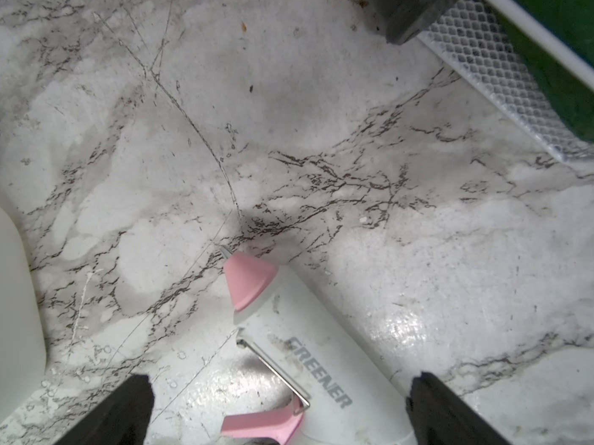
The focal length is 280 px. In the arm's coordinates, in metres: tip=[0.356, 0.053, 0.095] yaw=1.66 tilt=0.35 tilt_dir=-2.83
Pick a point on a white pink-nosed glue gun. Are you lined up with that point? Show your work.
White pink-nosed glue gun: pixel (343, 430)
Spot straight below the gripper: (290, 330)
Error right in the image ≈ 0.028 m
Error up in the image ≈ -0.050 m
Image right, in the arm's axes = (cos(yaw), sin(yaw)) = (cos(1.66), sin(1.66)) = (-0.089, 0.996)
Image up, in the arm's axes = (-sin(yaw), cos(yaw)) = (-0.996, -0.089)
Move = error right × image right + error up × image up = 0.028 × (-0.089, 0.996) + (-0.050) × (-0.996, -0.089) = (0.047, 0.032) m
New position = tip + move = (0.356, 0.053) + (0.047, 0.032) = (0.403, 0.085) m
Distance to move = √(0.047² + 0.032²) = 0.057 m
Lined up (within 0.02 m)? 0.057 ≥ 0.02, so no
